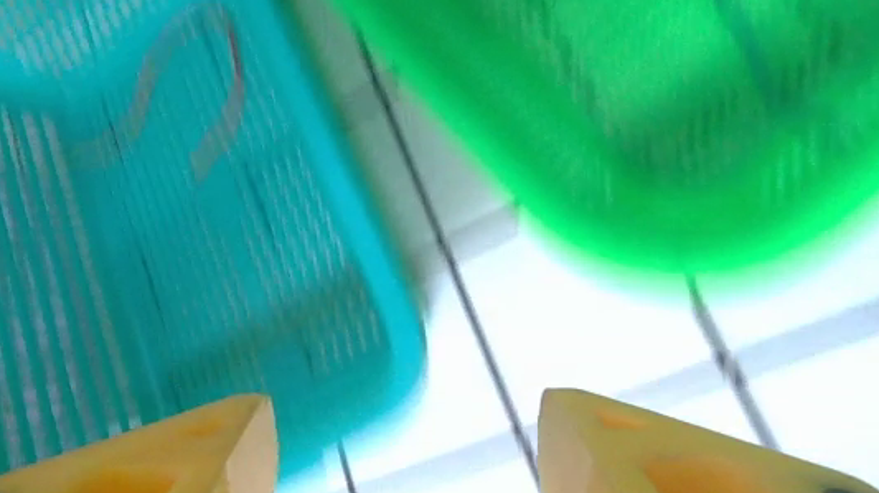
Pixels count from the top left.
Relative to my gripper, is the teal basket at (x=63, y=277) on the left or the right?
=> left
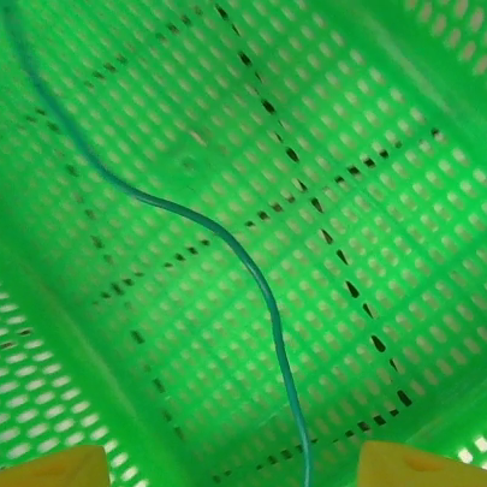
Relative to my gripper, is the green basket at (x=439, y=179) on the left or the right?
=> right
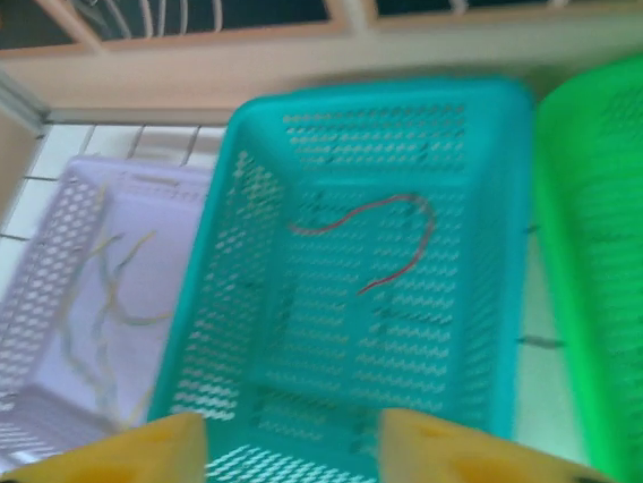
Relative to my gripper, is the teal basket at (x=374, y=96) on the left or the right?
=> right
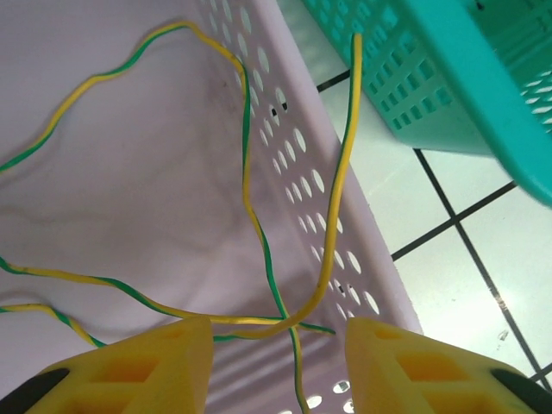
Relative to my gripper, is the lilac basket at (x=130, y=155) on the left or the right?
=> left
